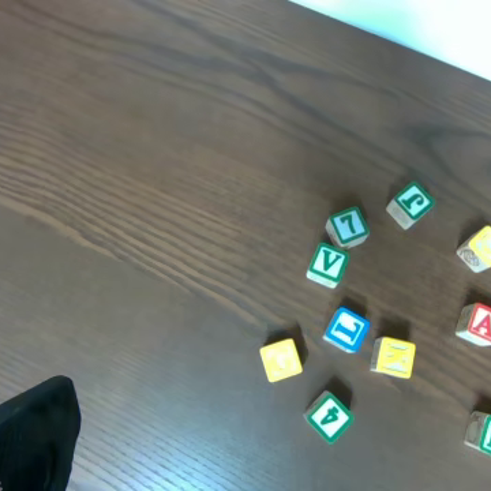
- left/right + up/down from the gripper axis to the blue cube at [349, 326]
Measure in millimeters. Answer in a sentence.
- The sideways and vertical offset from the gripper's axis to the blue cube at [349, 326] is 54 mm right and 162 mm down.
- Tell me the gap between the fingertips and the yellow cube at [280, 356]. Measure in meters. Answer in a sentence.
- The distance from the fingertips to the yellow cube at [280, 356] is 0.293 m.
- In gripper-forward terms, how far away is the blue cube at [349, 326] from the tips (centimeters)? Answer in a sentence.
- Ignoring sideways offset, the blue cube at [349, 326] is ahead of the fingertips along the approach axis by 24.8 cm.
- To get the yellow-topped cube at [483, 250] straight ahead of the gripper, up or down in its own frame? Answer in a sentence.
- In the tool frame, pointing straight at the yellow-topped cube at [483, 250] requires the gripper to move down.
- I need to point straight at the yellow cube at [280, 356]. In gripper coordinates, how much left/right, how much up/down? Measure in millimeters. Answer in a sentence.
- To center the yellow cube at [280, 356] on the tool axis, the gripper moves 7 mm left and 181 mm down.
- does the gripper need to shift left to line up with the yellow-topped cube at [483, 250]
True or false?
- false
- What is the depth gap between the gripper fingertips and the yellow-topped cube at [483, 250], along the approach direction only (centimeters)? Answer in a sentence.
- Measured along the approach axis, the fingertips are short of the yellow-topped cube at [483, 250] by 29.6 cm.
